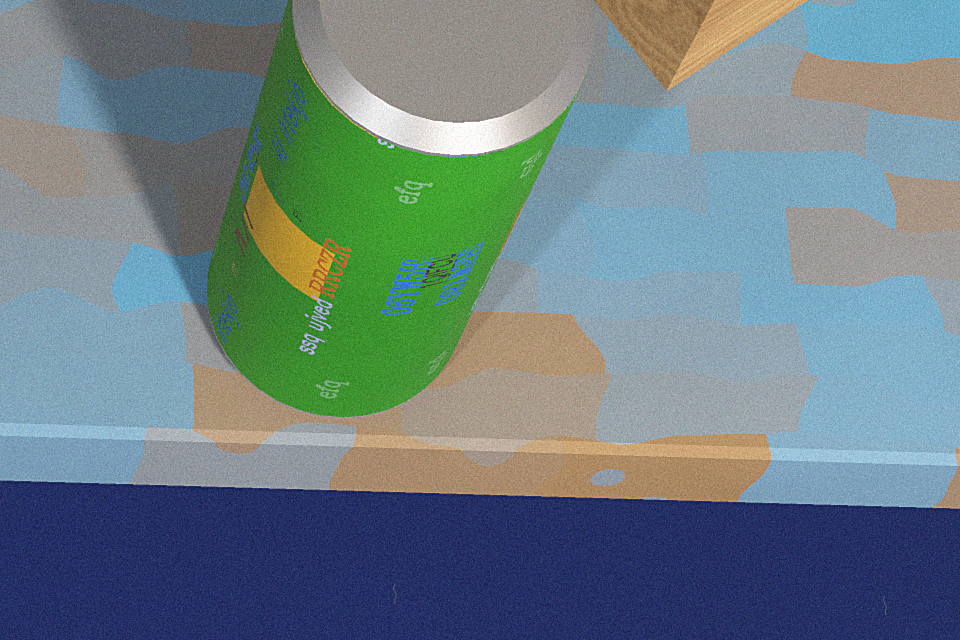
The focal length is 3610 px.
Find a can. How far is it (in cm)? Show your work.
Pixel: (385, 188)
Edges: (244, 146), (513, 226)
Size in the image = √((513 − 244)² + (226 − 146)²) = 281 px
Physical size ≈ 5.2 cm
Distance = focal length × physical size ÷ size in the image = 3610 × 5.2 ÷ 281 = 66.8 cm
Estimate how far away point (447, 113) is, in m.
0.611
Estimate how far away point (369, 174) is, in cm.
62.5
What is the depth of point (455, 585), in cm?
158.9
